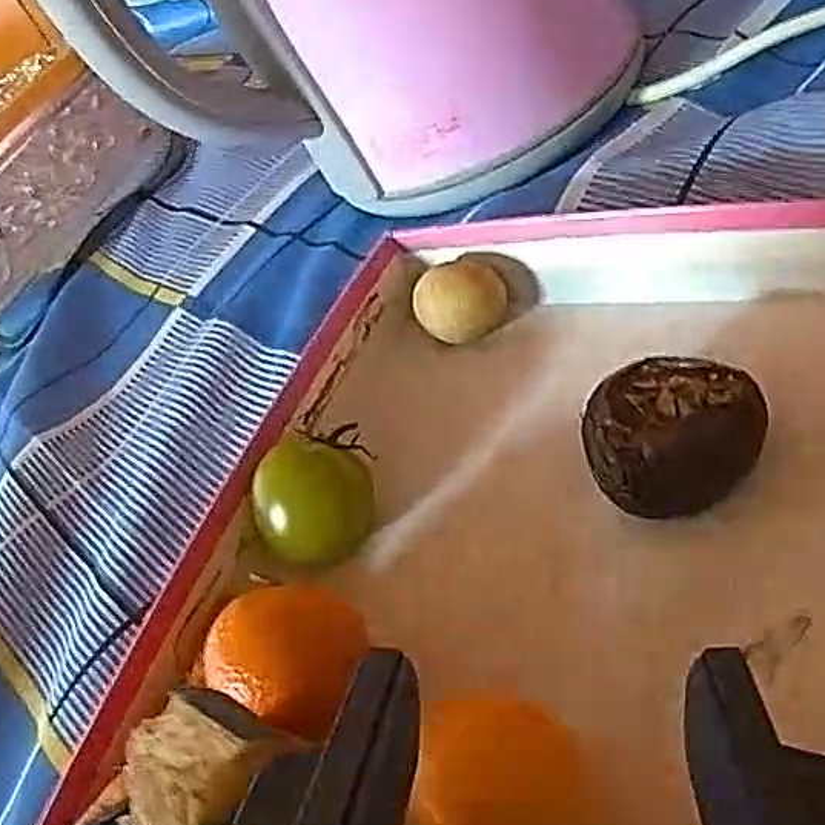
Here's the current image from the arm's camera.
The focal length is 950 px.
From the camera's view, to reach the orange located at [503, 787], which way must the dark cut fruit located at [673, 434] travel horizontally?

Left.

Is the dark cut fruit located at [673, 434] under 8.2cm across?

Yes.

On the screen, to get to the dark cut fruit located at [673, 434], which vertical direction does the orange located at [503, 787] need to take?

Up.

